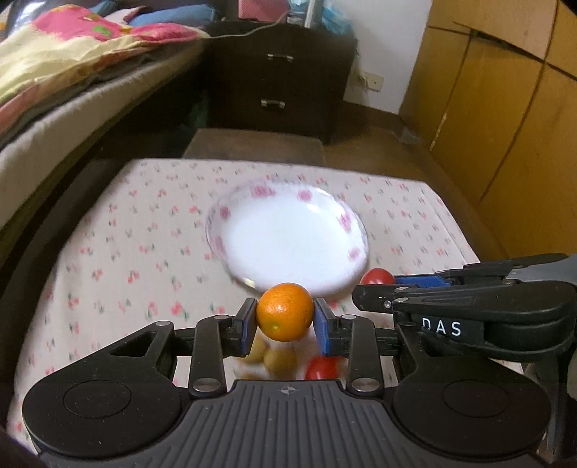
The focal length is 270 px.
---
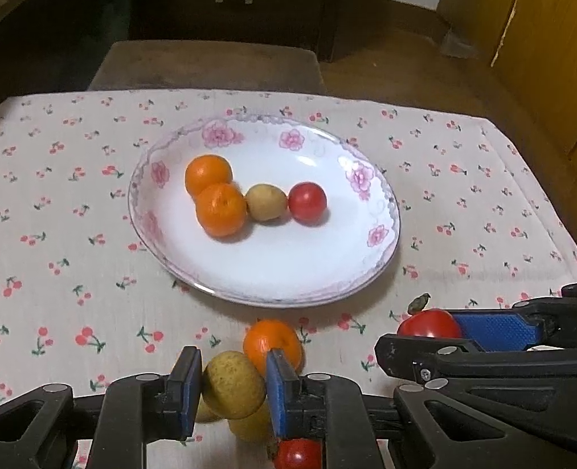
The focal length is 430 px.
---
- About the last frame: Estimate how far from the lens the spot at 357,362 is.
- 0.250 m.
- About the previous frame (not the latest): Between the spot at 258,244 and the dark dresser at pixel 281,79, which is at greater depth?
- The dark dresser at pixel 281,79.
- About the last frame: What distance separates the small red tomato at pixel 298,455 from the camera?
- 0.184 m.
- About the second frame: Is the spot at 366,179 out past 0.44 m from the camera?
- No.
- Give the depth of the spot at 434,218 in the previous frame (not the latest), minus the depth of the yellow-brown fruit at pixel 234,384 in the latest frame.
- 0.274 m.
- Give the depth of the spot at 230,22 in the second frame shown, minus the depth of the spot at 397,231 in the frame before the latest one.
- 0.608 m.
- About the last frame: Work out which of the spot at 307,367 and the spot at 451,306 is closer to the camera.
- The spot at 307,367.
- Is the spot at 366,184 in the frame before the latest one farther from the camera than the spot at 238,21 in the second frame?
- No.
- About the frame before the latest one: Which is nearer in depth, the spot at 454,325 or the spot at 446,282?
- The spot at 454,325.
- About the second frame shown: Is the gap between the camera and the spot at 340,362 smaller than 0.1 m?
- No.
